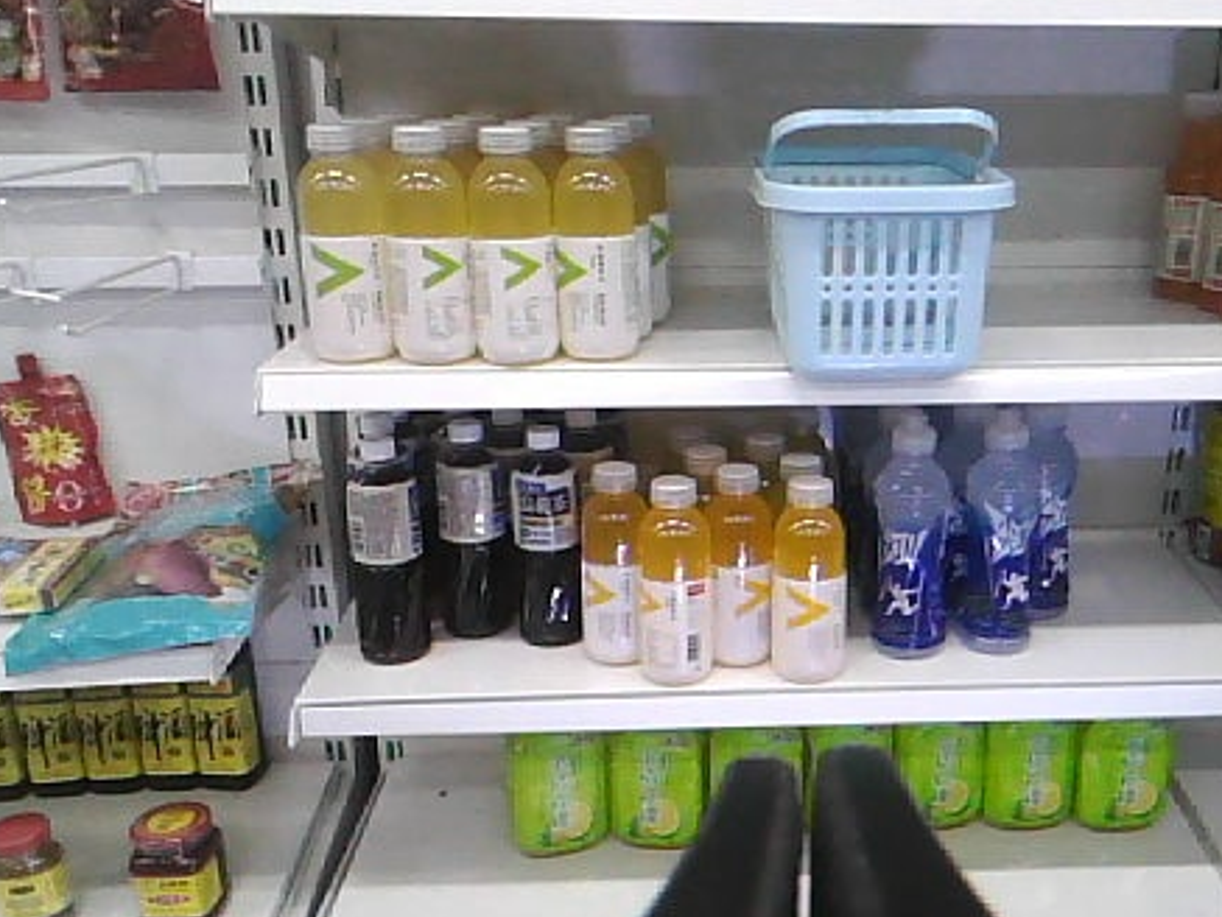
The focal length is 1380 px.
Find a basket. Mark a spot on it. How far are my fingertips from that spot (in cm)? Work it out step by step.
Where the fingertips would meet: at (801, 849), depth ≈ 12.0 cm
Basket: at (879, 230), depth ≈ 96.1 cm
Forward = object depth - fingertip depth = 96.1 - 12.0 = 84.1 cm
Right of the fingertips ≈ 5.6 cm
Down from the fingertips ≈ -22.1 cm
Total distance = √(forward² + right² + down²) = √(84.1² + 5.6² + (-22.1)²) = 87.1 cm
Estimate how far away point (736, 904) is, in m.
0.092
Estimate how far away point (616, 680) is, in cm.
116.3
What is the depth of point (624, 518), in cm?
113.9
